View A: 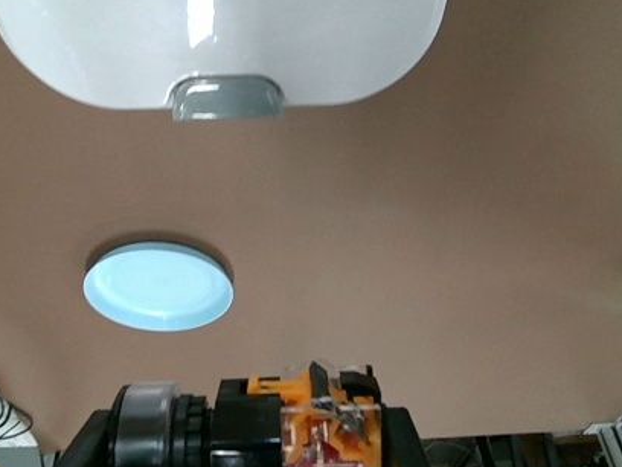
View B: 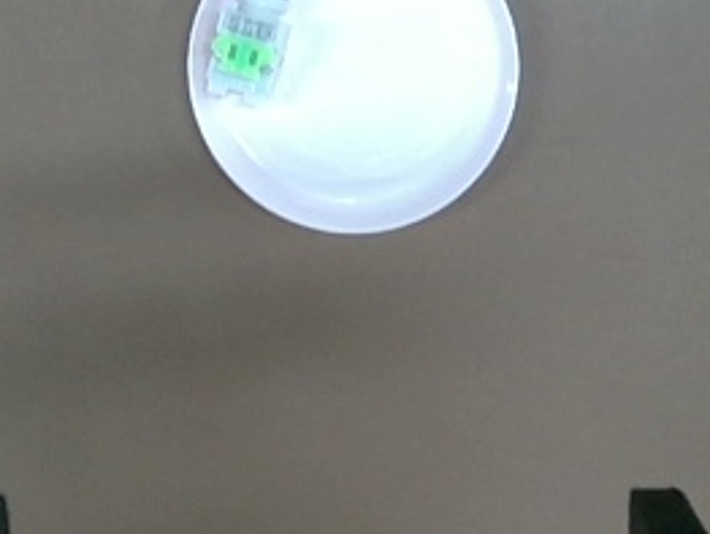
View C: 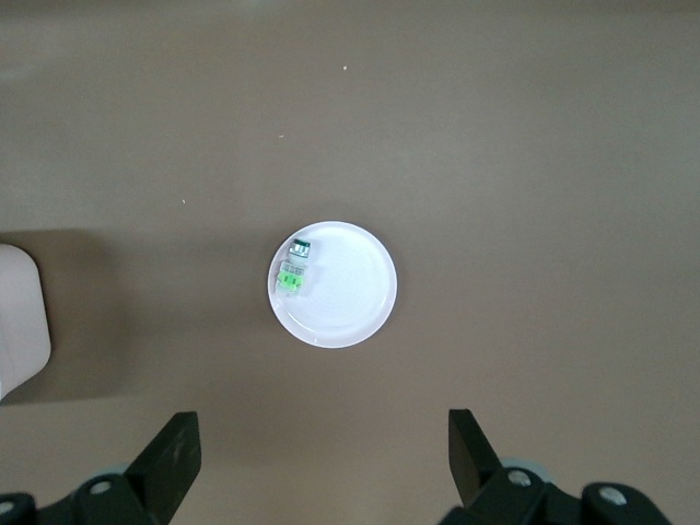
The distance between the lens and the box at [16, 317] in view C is 541 mm.
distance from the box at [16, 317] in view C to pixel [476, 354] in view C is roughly 635 mm
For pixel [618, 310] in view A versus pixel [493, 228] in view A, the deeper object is pixel [618, 310] in view A.
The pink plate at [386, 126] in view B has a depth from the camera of 597 mm.
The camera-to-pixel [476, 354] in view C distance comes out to 646 mm.
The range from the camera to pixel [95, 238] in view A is 682 mm.
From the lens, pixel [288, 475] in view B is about 654 mm away.
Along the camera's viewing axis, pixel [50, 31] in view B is 598 mm out.
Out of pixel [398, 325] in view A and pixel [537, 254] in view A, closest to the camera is pixel [537, 254] in view A.
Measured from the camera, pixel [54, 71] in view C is 578 mm away.
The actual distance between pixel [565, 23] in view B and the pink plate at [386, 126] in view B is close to 117 mm.
